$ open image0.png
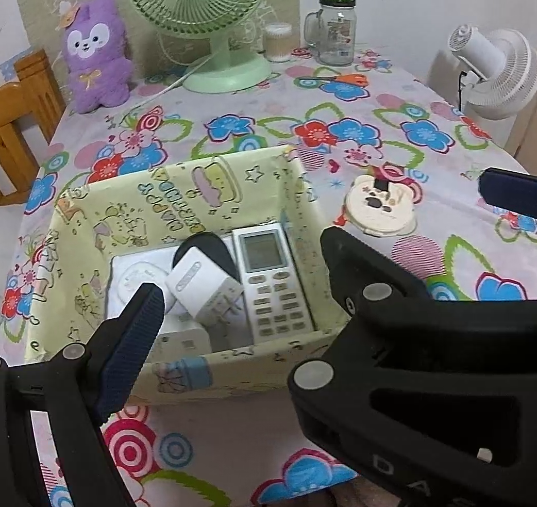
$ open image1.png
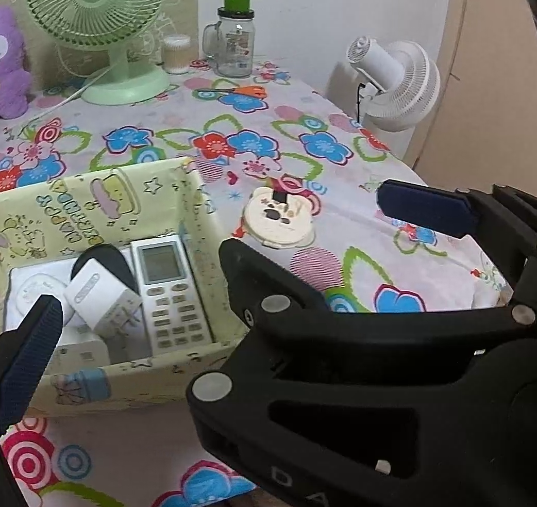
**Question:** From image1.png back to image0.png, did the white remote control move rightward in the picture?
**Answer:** yes

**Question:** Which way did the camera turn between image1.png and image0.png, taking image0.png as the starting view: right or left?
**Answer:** right

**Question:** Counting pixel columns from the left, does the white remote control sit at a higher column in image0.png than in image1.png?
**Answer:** yes

